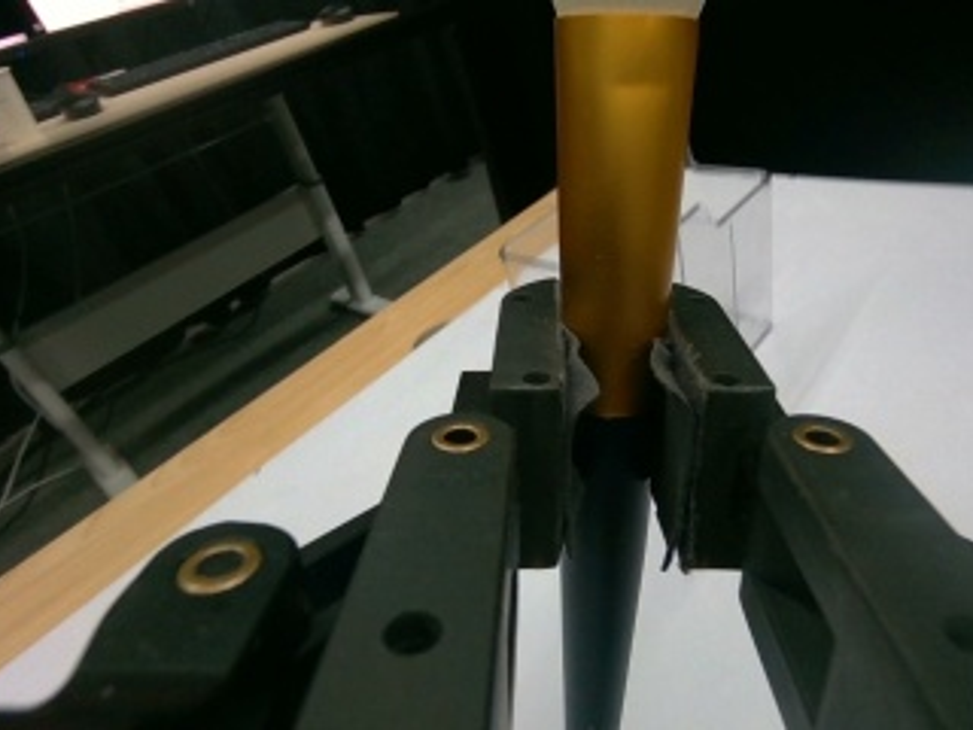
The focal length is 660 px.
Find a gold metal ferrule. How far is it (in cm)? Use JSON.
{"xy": [624, 53], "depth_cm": 7.8}
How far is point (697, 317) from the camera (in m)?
0.10
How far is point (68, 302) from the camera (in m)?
1.45
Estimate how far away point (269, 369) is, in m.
1.80
